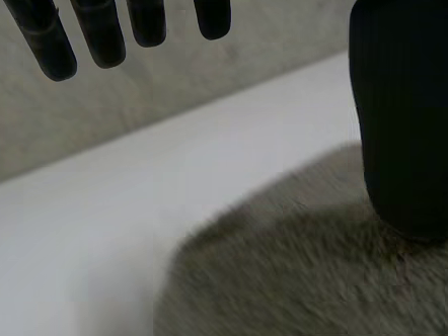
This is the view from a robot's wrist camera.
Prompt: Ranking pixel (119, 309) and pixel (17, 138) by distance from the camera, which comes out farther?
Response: pixel (17, 138)

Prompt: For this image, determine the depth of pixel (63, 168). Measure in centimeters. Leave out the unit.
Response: 58.9

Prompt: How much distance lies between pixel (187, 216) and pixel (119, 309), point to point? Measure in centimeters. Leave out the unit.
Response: 11.5

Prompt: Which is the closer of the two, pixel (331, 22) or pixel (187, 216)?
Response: pixel (187, 216)

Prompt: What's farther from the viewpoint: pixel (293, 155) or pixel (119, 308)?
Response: pixel (293, 155)

